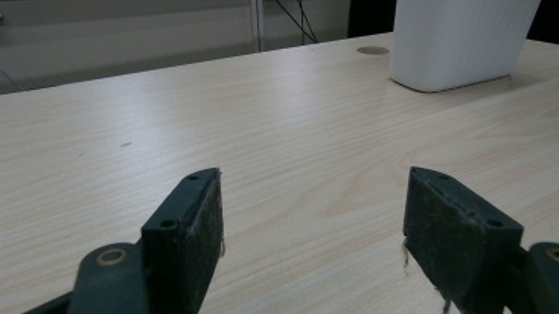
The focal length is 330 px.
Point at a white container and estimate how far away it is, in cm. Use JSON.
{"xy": [462, 25], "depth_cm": 30.5}
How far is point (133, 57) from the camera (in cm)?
142.0
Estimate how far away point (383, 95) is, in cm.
34.4
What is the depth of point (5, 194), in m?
0.212
